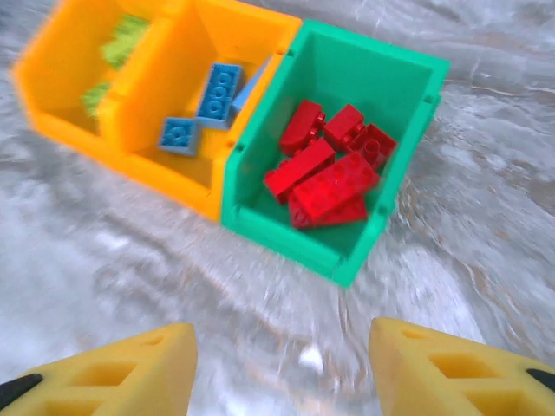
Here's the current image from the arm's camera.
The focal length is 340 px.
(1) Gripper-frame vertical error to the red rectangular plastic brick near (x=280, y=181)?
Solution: Down: 0.03 m
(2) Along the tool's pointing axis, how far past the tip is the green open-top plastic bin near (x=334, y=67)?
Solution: 0.25 m
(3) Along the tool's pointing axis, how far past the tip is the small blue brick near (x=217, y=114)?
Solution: 0.27 m
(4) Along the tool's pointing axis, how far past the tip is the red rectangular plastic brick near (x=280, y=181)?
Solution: 0.20 m
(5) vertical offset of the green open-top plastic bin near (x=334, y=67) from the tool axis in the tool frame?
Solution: Up: 0.06 m
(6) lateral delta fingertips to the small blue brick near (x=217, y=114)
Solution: Left: 0.06 m
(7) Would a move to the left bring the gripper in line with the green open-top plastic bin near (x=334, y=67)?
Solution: No
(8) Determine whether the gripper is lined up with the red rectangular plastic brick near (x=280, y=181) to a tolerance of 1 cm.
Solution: No
